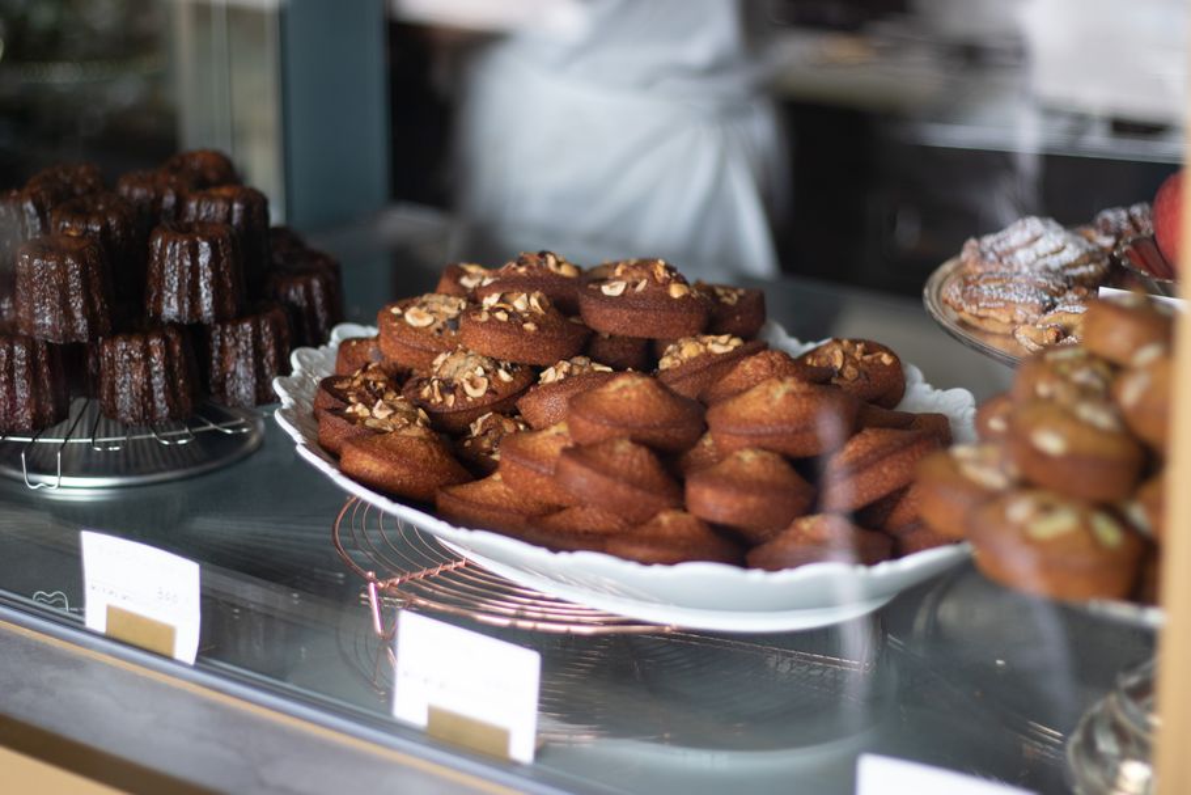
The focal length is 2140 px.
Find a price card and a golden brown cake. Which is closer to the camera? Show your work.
Price card: pixel (466, 686), depth ≈ 100.2 cm
Golden brown cake: pixel (1055, 546), depth ≈ 85.5 cm
Depths: 85.5 < 100.2
Closer to the camera: golden brown cake
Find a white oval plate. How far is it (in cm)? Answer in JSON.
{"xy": [640, 579], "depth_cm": 100.7}
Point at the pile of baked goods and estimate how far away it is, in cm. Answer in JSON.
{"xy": [628, 419], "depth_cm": 105.7}
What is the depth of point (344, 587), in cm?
115.3
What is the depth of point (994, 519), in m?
0.873
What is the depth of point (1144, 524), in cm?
84.7
